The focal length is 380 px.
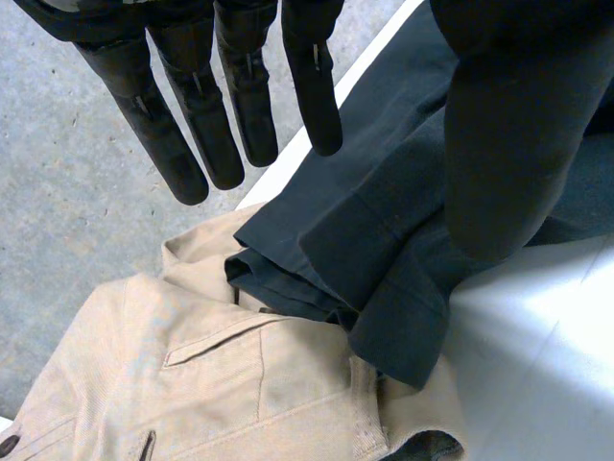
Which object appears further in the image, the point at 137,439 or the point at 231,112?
the point at 231,112

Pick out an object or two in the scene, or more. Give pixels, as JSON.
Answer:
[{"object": "folded hem", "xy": [384, 250]}]

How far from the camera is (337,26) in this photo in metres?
0.676

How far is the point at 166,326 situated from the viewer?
0.255 meters

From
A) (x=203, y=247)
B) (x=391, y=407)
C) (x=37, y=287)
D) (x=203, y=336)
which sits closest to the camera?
(x=391, y=407)

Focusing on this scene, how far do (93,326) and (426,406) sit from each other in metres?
0.256

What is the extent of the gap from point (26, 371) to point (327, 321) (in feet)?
1.853

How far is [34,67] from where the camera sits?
1.628 feet

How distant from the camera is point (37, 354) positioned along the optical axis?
0.551 metres

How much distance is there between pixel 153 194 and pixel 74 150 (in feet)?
0.399

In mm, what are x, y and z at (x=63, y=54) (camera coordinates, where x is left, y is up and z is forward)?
(332, 244, 508)

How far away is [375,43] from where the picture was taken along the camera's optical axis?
0.683 m

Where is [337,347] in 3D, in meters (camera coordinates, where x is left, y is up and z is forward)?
(-0.014, -0.056, 0.186)

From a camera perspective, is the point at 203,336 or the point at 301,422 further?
the point at 203,336

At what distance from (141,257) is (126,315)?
0.343m

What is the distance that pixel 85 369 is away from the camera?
0.267 metres

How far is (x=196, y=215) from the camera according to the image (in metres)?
0.620

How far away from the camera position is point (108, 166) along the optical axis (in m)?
0.553
